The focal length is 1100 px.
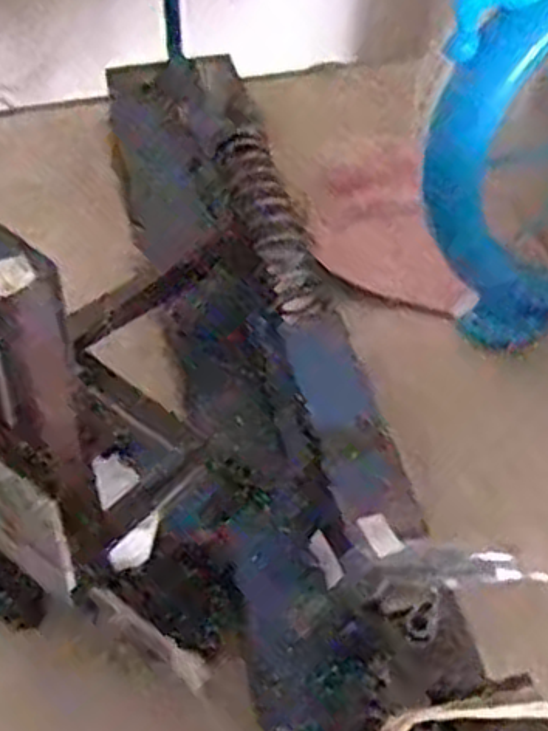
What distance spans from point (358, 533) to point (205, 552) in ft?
0.46

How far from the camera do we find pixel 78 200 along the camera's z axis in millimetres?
863

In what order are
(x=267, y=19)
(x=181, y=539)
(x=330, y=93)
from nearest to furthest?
(x=181, y=539)
(x=330, y=93)
(x=267, y=19)

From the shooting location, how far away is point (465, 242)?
650 millimetres

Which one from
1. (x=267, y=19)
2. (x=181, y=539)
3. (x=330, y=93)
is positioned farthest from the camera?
(x=267, y=19)

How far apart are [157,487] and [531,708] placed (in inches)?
8.26

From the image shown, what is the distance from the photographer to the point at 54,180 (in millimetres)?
851

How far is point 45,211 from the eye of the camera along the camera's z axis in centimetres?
85.2

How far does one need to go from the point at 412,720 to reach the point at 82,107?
630mm

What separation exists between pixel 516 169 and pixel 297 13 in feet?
2.38

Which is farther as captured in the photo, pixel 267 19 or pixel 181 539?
pixel 267 19

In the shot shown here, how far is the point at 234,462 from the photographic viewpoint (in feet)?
1.74

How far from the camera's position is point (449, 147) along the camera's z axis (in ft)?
1.99

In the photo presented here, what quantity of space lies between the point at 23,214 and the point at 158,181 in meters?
0.12

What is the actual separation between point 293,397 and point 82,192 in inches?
15.65

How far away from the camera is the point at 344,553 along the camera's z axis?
416 mm

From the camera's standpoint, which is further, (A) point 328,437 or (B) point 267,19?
(B) point 267,19

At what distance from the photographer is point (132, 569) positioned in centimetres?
52.1

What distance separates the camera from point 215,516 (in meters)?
0.54

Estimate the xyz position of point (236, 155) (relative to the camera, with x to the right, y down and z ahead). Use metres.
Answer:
(-0.021, -0.117, 0.605)

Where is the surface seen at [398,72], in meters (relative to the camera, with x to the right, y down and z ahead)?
(0.108, -0.253, 0.933)

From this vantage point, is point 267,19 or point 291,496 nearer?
point 291,496

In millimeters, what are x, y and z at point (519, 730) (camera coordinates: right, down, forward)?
(80, 119, 365)
